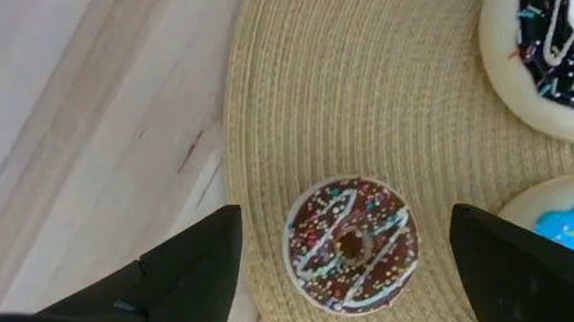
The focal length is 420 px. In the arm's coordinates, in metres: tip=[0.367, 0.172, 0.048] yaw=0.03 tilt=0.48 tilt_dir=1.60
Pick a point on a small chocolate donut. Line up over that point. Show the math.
Small chocolate donut: pixel (350, 246)
Going straight down, the gripper lands at: (349, 223)
Error right in the image: about 0.001 m
Error up in the image: about -0.008 m
Image right, in the arm's axes = (cos(yaw), sin(yaw)) = (cos(0.03), sin(0.03)) = (1.000, 0.030)
Image up, in the arm's axes = (-sin(yaw), cos(yaw)) = (-0.030, 1.000)
Move = error right * image right + error up * image up = 0.001 * (1.000, 0.030) + (-0.008) * (-0.030, 1.000) = (0.001, -0.008) m
Target = tip + move = (0.367, 0.172) + (0.001, -0.008) = (0.368, 0.164) m
Distance to move = sqrt(0.001^2 + (-0.008)^2) = 0.008 m
Lined up to begin with (within 0.02 m)? 0.008 < 0.02, so yes
